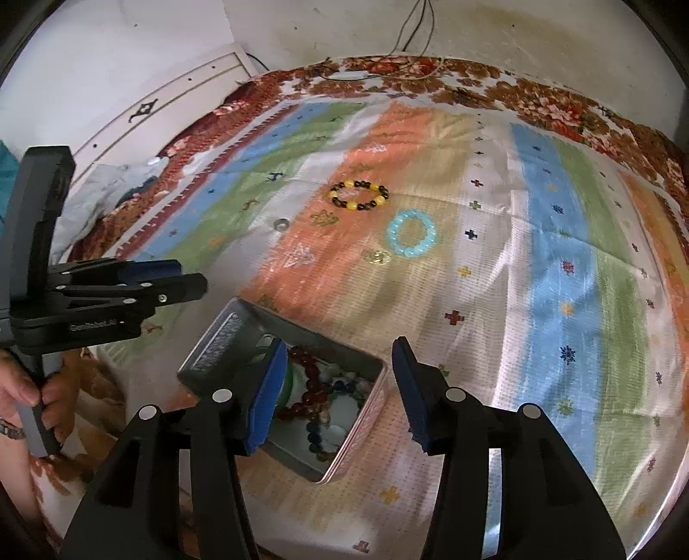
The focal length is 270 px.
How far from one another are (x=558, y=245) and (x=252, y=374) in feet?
1.21

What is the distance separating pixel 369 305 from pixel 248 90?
1093 mm

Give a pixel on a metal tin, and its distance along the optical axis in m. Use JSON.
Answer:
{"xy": [224, 340], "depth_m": 0.208}

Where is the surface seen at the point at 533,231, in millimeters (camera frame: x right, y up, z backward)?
(251, 67, -280)

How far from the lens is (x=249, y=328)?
0.23 meters

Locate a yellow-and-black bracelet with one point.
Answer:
(359, 195)

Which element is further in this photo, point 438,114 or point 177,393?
point 438,114

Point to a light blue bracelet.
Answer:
[411, 234]

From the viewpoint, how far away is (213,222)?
1.279 feet

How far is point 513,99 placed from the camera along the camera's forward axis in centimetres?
53.3

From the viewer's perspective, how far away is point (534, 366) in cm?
19.4

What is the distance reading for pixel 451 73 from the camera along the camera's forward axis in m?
0.64

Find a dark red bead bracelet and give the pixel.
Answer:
(309, 387)

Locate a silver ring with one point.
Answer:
(281, 224)

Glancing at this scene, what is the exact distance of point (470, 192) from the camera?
0.33 metres

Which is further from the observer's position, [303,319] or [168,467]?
[303,319]

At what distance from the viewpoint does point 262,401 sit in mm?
79

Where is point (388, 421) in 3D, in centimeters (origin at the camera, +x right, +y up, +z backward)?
(3.6, -11.2, -19.0)

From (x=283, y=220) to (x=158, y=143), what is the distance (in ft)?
2.67

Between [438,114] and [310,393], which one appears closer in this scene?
[310,393]

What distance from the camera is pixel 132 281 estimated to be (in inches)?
6.30

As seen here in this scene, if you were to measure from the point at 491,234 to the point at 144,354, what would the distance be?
46.1cm
